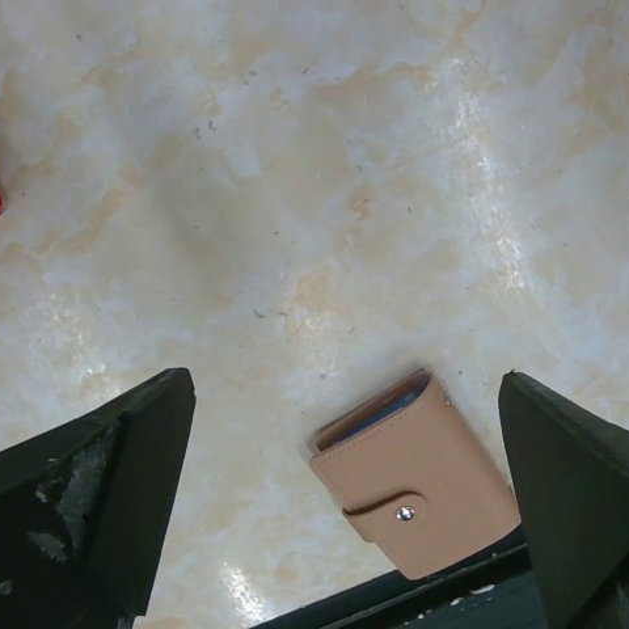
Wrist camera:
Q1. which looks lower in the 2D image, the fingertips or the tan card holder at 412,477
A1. the tan card holder at 412,477

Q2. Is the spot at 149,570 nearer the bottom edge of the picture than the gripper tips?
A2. yes

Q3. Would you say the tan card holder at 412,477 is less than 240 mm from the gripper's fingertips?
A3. yes

